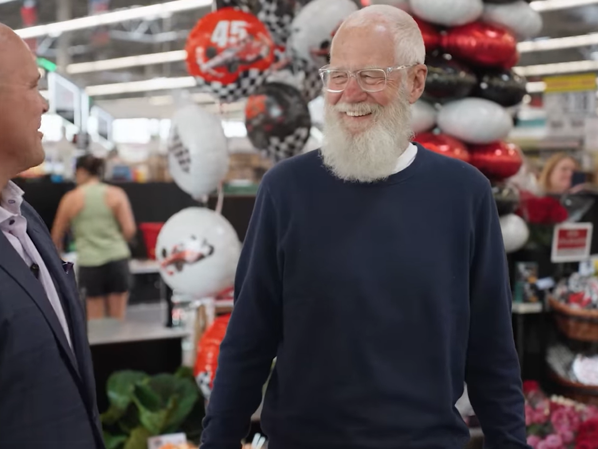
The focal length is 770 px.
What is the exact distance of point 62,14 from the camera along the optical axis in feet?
40.5

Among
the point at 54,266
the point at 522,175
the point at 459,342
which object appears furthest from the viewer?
the point at 522,175

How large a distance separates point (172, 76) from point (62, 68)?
18.0ft

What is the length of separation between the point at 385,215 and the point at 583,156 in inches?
410

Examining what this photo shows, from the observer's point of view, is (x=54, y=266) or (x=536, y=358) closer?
(x=54, y=266)

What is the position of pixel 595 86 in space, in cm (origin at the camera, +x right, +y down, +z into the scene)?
(330, -153, 864)

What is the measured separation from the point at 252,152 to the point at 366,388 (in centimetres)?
1478

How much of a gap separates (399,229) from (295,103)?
187 cm

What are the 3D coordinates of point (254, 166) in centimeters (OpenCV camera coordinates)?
(-89, -117, 1534)

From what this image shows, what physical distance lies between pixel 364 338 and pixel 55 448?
647 millimetres

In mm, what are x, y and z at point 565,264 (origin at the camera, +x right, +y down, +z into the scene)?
(1420, 215, 4142)

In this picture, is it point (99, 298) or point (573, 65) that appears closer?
point (99, 298)

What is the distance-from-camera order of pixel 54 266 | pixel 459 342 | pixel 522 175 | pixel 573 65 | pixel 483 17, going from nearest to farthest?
pixel 54 266, pixel 459 342, pixel 483 17, pixel 522 175, pixel 573 65

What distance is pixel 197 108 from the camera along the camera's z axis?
11.1 ft

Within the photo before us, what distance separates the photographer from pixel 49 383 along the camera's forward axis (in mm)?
1143

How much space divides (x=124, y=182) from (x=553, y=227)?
3.78 meters

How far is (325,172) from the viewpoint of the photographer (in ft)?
5.36

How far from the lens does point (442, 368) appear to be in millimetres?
1577

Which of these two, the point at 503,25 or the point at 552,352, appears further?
the point at 552,352

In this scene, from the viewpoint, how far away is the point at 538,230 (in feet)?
13.1

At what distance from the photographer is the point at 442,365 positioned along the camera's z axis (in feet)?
5.17

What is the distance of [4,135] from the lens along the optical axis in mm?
1205

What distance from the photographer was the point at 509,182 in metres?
3.69
